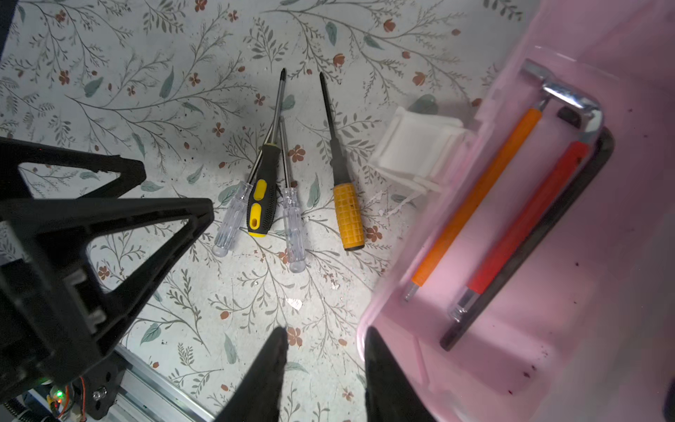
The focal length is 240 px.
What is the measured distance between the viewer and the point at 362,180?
0.732 ft

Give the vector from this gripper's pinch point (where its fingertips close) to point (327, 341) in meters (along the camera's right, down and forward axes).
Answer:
(0.003, 0.071, 0.132)

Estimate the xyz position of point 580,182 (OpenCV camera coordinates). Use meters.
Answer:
(0.193, -0.016, 0.179)

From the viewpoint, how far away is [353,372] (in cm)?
22.1

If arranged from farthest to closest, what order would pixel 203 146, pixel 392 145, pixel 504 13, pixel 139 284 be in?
pixel 203 146, pixel 504 13, pixel 392 145, pixel 139 284

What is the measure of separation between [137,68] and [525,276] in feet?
1.458

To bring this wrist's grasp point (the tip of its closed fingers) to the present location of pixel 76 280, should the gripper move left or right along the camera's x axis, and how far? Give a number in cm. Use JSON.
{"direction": "left", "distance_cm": 9.2}

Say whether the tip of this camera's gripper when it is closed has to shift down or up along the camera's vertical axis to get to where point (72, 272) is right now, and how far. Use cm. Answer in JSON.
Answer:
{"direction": "up", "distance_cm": 2.8}

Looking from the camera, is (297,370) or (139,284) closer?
(139,284)

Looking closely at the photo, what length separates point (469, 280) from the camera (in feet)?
0.651

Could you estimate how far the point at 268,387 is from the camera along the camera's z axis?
6.8cm

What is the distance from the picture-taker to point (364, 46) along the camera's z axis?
0.225 metres

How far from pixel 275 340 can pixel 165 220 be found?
0.080 m

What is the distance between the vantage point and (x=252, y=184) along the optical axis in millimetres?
244

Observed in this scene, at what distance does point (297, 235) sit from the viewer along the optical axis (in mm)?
229

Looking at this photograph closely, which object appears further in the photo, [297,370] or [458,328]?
[297,370]

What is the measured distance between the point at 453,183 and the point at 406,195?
2.93 inches

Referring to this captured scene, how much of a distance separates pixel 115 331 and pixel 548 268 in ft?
0.928

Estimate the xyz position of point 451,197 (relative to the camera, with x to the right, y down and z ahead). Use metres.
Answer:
(0.076, -0.005, 0.141)

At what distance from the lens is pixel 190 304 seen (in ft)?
0.849

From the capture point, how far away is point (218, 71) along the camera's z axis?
25.7 centimetres

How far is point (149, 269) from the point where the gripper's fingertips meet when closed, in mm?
93

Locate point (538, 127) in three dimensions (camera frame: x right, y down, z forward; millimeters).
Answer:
(172, -59, 190)

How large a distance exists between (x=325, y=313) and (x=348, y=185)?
0.382 feet

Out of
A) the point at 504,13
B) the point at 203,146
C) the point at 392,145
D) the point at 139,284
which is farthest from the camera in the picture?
the point at 203,146

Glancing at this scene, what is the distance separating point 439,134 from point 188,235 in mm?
168
